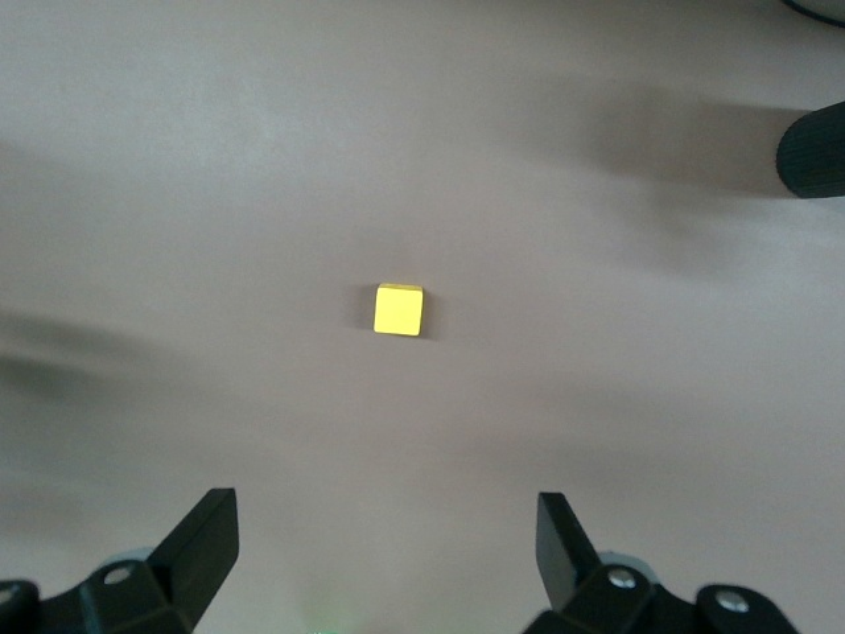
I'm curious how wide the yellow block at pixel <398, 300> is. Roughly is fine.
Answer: 50 mm
